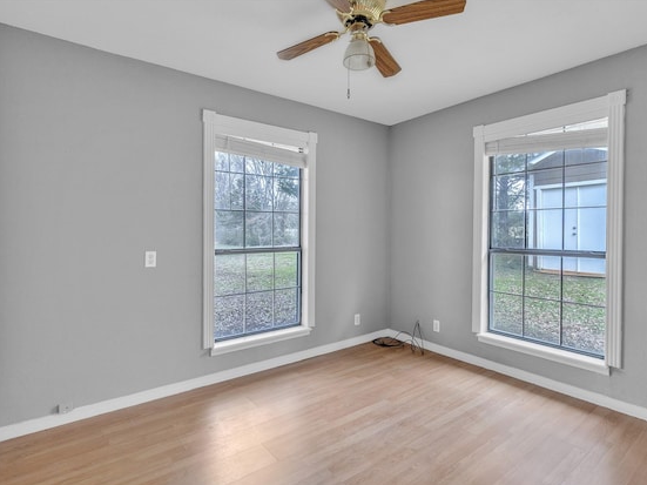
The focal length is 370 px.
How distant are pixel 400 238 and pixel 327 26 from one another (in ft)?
7.96

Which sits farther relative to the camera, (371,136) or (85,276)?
(371,136)

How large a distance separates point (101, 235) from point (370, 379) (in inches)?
90.8

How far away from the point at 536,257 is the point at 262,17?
107 inches

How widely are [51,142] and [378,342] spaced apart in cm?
336

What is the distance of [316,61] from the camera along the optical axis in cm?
270

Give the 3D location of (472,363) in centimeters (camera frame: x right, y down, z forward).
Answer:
(139, 113, 344)

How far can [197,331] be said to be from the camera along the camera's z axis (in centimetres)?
299

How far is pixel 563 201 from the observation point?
9.44ft

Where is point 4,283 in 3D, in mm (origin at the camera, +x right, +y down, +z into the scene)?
(-1878, 243, 2272)

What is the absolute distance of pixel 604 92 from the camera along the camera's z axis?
2.56 m

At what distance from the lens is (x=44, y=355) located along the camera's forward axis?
2.40 metres

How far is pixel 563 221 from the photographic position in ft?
9.46

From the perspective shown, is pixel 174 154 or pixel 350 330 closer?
pixel 174 154

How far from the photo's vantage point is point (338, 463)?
201cm

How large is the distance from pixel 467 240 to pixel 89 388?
3210 millimetres

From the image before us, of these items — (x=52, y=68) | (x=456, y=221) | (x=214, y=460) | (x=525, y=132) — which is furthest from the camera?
(x=456, y=221)

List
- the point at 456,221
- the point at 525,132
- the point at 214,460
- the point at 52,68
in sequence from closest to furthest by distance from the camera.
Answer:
1. the point at 214,460
2. the point at 52,68
3. the point at 525,132
4. the point at 456,221

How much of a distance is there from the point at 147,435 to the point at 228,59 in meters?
2.53

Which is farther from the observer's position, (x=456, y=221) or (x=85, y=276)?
(x=456, y=221)

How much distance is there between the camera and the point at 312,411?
2.60 meters

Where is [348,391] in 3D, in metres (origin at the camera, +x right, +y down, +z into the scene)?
(0.20, 1.16, 2.91)

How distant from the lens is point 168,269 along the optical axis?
2853 millimetres
